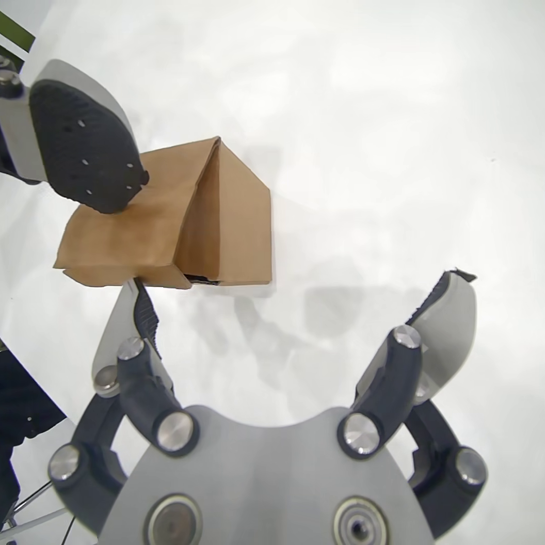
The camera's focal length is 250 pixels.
(1) What's the end-to-end length of the cardboard at [198, 222]?
Solution: About 13.1 centimeters
